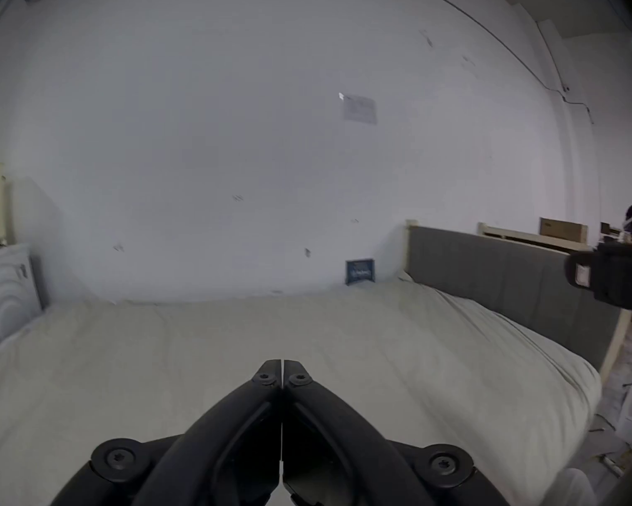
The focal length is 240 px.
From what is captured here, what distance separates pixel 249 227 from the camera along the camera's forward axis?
43.43 inches

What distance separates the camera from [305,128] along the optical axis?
3.620 ft

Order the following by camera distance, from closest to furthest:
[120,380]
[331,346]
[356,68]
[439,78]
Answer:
[120,380] → [331,346] → [356,68] → [439,78]

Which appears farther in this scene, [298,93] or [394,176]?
[394,176]

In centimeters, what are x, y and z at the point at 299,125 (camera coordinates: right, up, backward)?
(-6.9, 64.4, -109.3)

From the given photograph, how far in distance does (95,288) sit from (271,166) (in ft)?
3.77

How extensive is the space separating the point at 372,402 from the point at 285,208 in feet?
3.05

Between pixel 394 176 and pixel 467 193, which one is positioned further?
pixel 467 193

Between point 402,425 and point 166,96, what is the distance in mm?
1508

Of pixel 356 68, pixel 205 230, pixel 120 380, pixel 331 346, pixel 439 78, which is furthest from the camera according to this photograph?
pixel 439 78

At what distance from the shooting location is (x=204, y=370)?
0.51 metres

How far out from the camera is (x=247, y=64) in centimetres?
93.6

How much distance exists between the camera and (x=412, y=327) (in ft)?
2.48

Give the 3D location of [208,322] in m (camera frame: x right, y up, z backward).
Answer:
(-0.386, -0.253, -0.775)

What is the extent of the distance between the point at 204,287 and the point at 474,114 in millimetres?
2318

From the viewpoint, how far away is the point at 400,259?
4.595 ft

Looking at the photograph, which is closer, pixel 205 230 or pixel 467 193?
pixel 205 230

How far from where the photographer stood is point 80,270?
2.726ft

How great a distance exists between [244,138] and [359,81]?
0.77 m

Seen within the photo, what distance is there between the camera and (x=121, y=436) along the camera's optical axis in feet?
0.82

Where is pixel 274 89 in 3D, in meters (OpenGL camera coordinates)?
(-0.188, 0.837, -1.012)

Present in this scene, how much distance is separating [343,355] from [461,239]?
728 millimetres

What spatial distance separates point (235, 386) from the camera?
1.529ft
